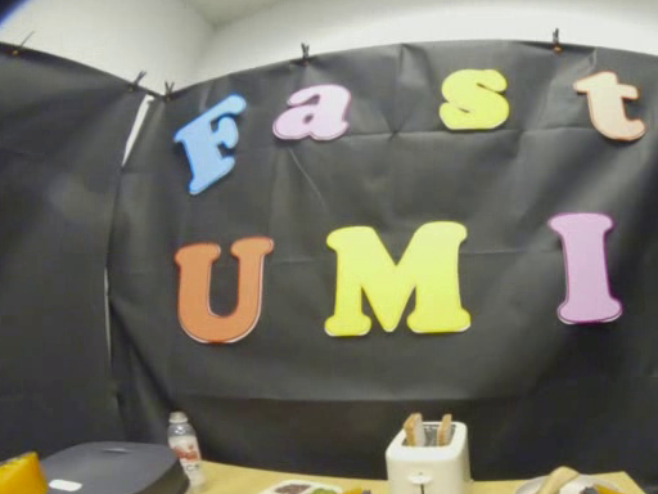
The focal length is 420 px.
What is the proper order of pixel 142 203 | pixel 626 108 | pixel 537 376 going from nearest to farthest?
pixel 537 376, pixel 626 108, pixel 142 203

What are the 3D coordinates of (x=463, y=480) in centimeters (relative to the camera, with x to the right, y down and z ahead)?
(18.7, 40.6, 51.0)

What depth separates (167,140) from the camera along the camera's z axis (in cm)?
127.3

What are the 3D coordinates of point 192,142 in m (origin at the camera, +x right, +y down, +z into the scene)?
(-0.462, -0.392, 1.239)

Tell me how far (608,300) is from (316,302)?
0.696 meters

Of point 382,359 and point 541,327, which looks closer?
point 541,327

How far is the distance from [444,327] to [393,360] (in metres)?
0.148

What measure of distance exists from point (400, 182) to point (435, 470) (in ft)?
2.497

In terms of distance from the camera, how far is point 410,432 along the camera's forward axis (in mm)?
594

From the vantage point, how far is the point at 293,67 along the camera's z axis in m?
1.228

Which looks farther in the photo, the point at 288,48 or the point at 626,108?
the point at 288,48

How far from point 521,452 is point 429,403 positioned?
0.260 metres

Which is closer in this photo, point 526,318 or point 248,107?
point 526,318

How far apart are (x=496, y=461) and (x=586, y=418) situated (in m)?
0.248

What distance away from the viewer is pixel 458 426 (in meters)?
0.639

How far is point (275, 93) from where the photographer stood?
121.2 cm

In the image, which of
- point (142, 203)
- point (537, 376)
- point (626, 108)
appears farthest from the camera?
point (142, 203)

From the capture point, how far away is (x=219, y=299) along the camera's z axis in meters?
1.075

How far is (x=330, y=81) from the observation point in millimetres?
1163

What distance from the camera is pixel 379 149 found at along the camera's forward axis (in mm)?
1057

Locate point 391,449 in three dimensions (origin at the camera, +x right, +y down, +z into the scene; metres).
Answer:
(0.081, 0.353, 0.561)

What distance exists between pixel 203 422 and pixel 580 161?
1249 mm

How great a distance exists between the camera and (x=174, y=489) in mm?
416
